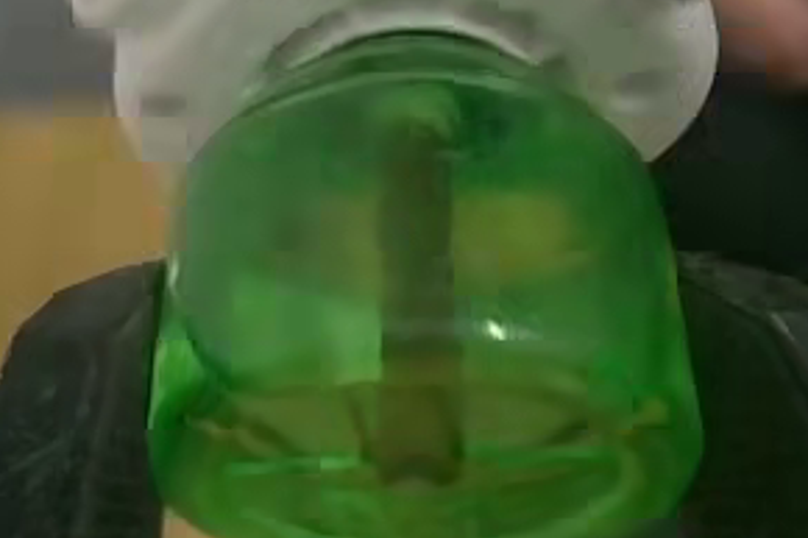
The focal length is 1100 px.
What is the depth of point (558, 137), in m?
0.08
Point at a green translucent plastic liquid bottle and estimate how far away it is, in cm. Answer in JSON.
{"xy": [422, 374], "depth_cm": 7.4}
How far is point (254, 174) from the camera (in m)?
0.09
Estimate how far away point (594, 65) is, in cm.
9.6
